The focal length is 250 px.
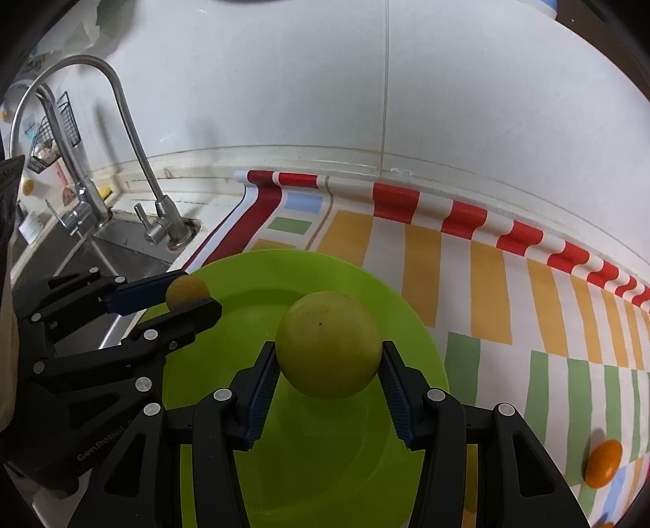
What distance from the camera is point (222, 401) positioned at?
6.9cm

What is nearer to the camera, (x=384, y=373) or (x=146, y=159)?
(x=384, y=373)

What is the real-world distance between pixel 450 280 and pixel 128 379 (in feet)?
0.72

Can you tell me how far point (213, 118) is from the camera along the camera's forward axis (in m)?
0.23

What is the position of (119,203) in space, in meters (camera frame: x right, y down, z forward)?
(-0.408, -0.149, 0.344)

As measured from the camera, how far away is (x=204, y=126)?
0.24 meters

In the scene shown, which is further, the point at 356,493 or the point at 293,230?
the point at 293,230

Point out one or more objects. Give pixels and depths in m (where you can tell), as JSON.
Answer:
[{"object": "lime-green plate", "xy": [325, 467], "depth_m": 0.110}, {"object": "orange fruit", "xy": [603, 463]}, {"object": "large yellow-green round fruit", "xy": [329, 343], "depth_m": 0.090}, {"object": "brown fruit", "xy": [184, 289], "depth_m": 0.128}, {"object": "mat", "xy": [488, 284], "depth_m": 0.187}]

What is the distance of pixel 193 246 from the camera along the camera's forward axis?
23.9cm

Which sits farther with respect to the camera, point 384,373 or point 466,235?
point 466,235

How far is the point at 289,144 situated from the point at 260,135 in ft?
0.12

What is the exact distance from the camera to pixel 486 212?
0.19 meters

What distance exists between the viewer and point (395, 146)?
20.2cm

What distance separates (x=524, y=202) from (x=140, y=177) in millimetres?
557

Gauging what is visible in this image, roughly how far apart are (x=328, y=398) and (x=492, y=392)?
11.9 centimetres

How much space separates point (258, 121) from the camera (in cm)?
22.1

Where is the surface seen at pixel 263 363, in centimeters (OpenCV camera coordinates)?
(-2.6, 3.4, 9.4)

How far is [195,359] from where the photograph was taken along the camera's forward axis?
151mm
